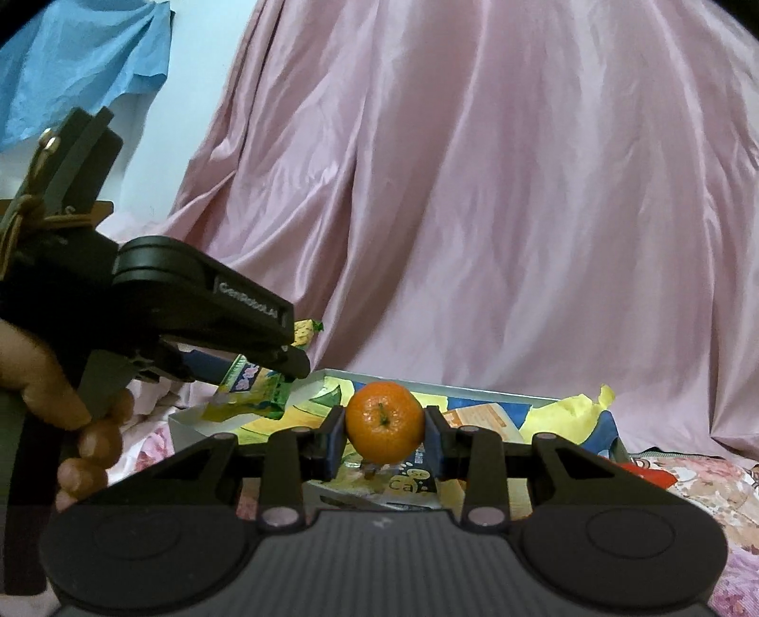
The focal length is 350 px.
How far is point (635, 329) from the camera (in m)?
0.385
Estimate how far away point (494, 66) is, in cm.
43.6
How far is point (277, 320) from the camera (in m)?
0.147
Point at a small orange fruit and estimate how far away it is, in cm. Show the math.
Position in the image: (383, 414)
Opposite edges: (384, 381), (384, 464)
Span in pixels = 464 − 381 = 83 px
True span ≈ 3.2 cm
Distance = focal length × true span ÷ span in pixels = 350 × 3.2 ÷ 83 = 13.5 cm
